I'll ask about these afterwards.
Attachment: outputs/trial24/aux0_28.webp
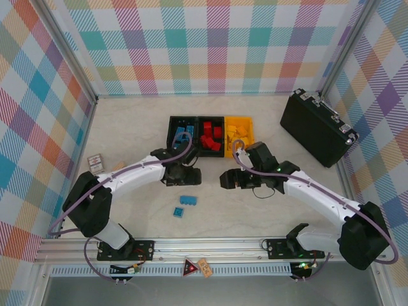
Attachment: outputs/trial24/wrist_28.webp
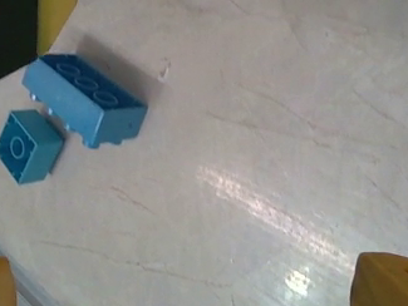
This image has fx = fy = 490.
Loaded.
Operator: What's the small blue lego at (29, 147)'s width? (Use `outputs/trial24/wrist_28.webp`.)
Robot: About 3.7 centimetres.
